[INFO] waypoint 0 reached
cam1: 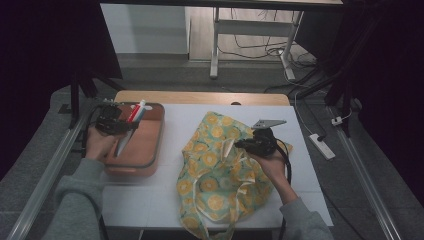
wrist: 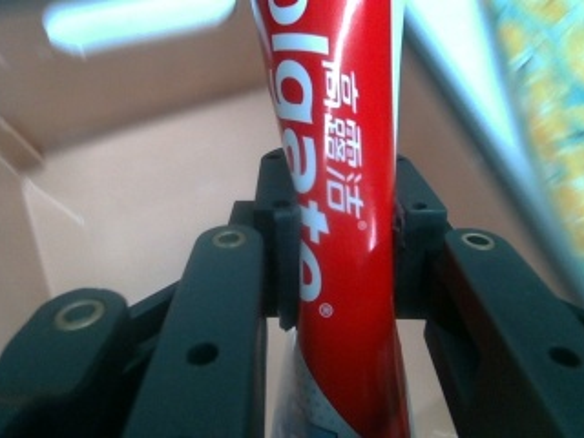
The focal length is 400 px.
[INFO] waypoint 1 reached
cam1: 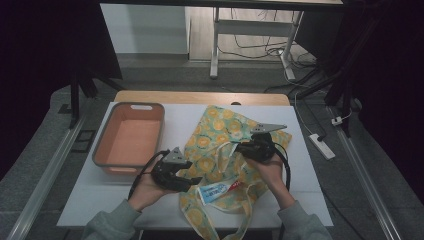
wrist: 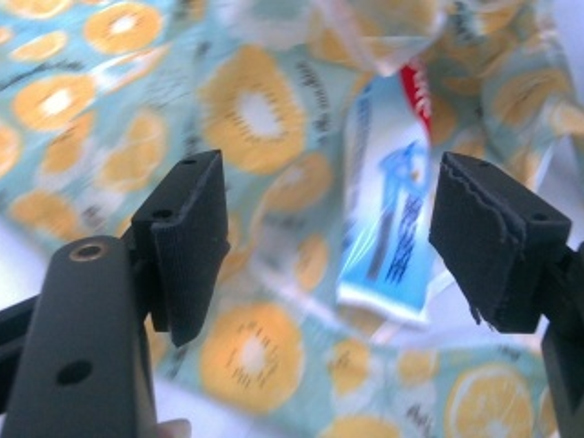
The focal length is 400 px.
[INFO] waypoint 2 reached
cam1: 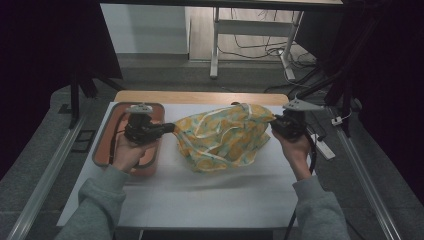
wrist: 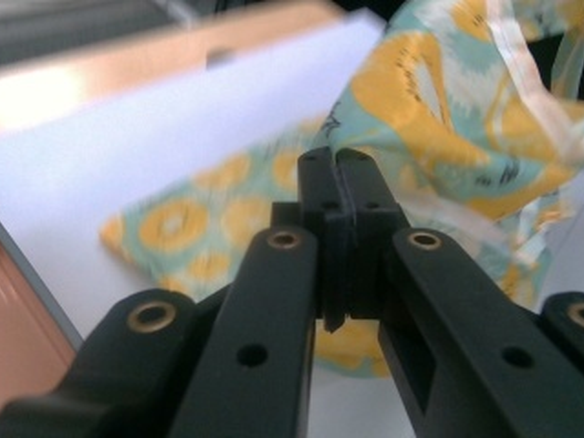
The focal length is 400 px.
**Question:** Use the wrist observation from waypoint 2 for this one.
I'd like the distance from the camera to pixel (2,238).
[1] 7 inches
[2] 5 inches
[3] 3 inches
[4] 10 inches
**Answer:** 1

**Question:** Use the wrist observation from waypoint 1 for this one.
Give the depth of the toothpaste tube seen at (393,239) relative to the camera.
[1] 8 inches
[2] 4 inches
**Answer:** 1

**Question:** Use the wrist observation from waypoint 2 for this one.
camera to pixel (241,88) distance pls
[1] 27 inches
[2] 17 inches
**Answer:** 2

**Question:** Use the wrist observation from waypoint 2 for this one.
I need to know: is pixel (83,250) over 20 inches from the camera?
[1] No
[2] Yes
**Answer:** 1

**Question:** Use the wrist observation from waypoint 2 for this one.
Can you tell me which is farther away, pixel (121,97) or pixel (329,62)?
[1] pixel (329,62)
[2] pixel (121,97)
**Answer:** 1

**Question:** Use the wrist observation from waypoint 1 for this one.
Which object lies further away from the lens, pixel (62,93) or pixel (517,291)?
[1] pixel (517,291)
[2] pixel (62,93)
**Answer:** 2

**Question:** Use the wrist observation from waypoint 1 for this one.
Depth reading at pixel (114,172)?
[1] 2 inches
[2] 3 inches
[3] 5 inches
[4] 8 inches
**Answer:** 4

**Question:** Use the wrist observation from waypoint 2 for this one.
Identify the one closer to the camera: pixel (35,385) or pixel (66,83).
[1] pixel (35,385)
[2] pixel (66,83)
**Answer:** 1

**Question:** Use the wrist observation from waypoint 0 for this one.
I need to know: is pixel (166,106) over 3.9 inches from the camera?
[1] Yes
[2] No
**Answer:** 1

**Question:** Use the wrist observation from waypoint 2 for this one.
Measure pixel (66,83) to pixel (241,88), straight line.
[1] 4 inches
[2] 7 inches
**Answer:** 2

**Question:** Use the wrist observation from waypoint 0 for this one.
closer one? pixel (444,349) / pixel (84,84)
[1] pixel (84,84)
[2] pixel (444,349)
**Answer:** 2

